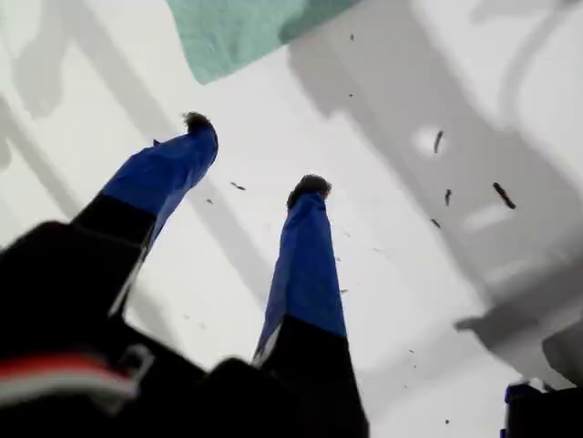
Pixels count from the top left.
Query: Would you say the tshirt at (x=238, y=31) or the spot at (x=34, y=142) is farther from the camera?
Result: The spot at (x=34, y=142)
Query: What distance is there between the spot at (x=160, y=21) and the tshirt at (x=238, y=31), in cm?
Result: About 5.0 centimeters
Query: Which of the spot at (x=388, y=344) and the spot at (x=435, y=268) is the camera farther from?
Result: The spot at (x=388, y=344)
Query: How far is the spot at (x=494, y=337) located from the spot at (x=498, y=384), in cm?
Result: About 3.7 centimeters
Query: What is the true 3D distance from the spot at (x=131, y=16) to the spot at (x=34, y=142), in cm?
Result: About 16.3 centimeters
Query: Can you tell how far the spot at (x=498, y=384) is from the camera, in cm?
Result: About 27.2 centimeters
